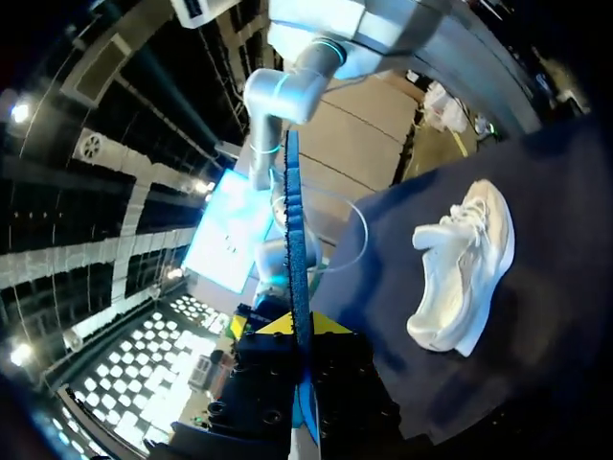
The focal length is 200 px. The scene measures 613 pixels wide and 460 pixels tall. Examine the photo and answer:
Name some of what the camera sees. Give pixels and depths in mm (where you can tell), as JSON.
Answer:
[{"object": "shoe", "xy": [464, 264], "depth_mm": 190}, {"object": "insole", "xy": [295, 240]}]

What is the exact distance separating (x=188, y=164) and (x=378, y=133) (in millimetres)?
5087

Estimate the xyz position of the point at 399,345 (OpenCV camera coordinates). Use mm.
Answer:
(203, 235, 350)

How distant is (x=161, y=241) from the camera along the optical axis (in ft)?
15.81

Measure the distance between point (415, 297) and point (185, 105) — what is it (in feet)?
17.07

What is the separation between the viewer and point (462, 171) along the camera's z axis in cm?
35.9

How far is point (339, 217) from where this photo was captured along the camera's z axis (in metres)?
2.28

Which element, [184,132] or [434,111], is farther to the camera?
[184,132]

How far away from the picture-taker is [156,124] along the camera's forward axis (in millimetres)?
3083

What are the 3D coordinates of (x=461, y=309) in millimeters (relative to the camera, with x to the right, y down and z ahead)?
(194, 92, 183)

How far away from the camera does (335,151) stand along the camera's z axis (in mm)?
2214

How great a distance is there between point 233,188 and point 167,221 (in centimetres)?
450.0

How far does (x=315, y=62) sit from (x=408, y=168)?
223.5 cm

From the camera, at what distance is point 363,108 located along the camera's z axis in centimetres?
217.8

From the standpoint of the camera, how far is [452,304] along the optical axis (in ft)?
0.80

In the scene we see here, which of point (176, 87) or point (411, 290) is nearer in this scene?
point (411, 290)

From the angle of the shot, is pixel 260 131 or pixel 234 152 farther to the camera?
pixel 234 152

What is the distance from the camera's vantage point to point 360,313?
57.1 cm
